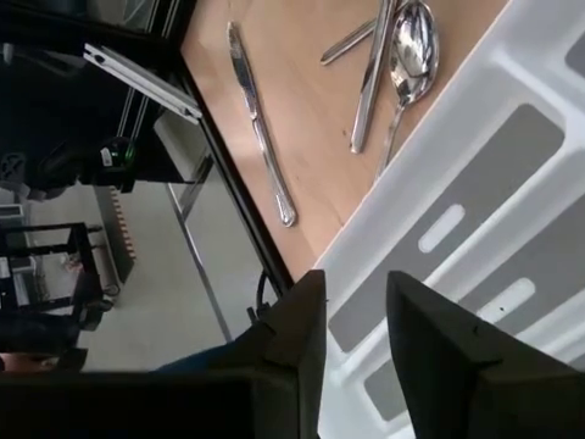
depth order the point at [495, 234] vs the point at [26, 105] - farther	The point at [26, 105]
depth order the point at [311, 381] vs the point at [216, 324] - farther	The point at [216, 324]
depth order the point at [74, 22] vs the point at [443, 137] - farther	The point at [74, 22]
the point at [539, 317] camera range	20.9cm
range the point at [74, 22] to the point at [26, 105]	211.3cm
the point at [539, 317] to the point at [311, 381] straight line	19.3cm
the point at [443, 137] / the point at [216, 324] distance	212.2cm
